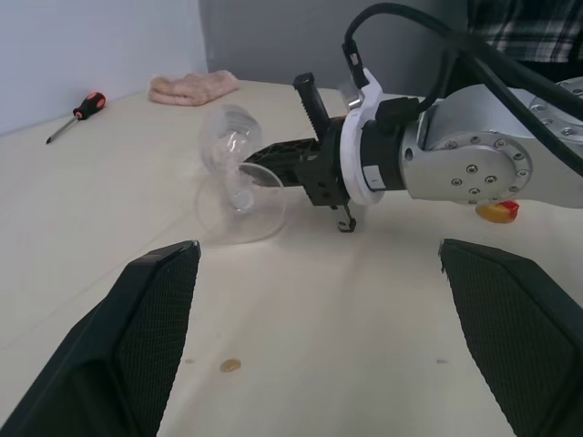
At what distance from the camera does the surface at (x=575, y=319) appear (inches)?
Along the camera's viewing axis, the surface at (x=575, y=319) is 2.4 in out.
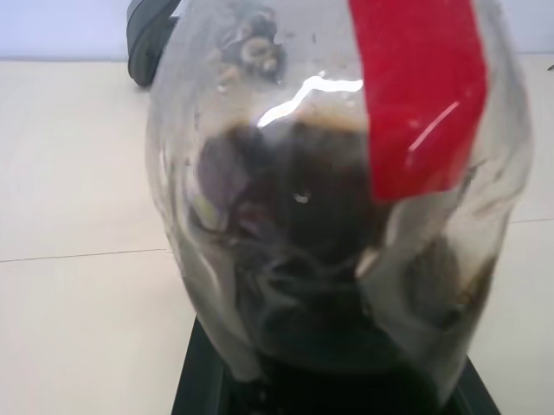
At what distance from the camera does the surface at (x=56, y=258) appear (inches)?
Along the camera's viewing axis, the surface at (x=56, y=258) is 6.9 in out.
